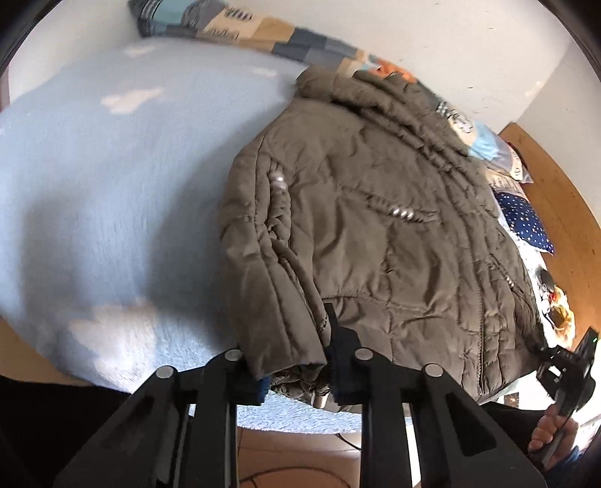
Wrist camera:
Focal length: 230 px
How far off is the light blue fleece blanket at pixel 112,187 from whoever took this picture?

Approximately 5 in.

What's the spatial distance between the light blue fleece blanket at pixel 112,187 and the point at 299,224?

It's about 6 in.

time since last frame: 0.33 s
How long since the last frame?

0.33 s

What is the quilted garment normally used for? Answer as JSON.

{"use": "keeping a person warm"}

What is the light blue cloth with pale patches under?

the quilted jacket

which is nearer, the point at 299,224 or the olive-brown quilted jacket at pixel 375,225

Going with the point at 299,224.

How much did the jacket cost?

can't tell from the photo

